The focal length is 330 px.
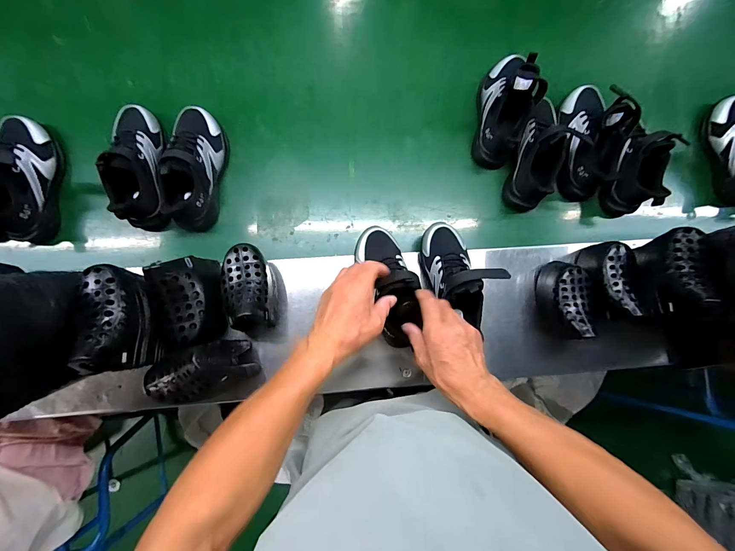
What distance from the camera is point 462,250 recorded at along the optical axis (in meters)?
0.556

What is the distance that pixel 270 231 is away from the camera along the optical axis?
0.597 meters

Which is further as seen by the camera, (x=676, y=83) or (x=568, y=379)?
(x=568, y=379)

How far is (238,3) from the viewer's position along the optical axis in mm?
614

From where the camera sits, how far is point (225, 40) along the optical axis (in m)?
0.614

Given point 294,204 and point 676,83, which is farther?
point 676,83

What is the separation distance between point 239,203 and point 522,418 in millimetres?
551

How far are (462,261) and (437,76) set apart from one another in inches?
15.20

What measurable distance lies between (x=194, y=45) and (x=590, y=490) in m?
0.881

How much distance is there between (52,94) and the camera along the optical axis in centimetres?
58.5

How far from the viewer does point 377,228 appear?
54.8 cm

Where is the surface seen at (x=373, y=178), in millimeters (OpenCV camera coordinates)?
(12, -183, 619)

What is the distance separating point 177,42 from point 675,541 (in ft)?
3.128

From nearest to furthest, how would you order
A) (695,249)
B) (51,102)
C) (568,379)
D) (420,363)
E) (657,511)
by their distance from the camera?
(657,511)
(420,363)
(695,249)
(51,102)
(568,379)

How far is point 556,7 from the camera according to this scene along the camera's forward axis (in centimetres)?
65.7

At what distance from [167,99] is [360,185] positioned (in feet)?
1.249

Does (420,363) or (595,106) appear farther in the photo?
(595,106)

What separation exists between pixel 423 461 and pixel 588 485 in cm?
15.9

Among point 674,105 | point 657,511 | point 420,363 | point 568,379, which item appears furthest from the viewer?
point 568,379

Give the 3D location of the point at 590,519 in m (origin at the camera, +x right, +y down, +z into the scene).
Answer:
(0.207, 0.226, 0.304)

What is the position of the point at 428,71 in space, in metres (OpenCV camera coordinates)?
(0.120, -0.400, 0.641)

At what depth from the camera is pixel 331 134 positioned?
0.617 meters

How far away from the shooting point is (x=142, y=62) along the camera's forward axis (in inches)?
23.52
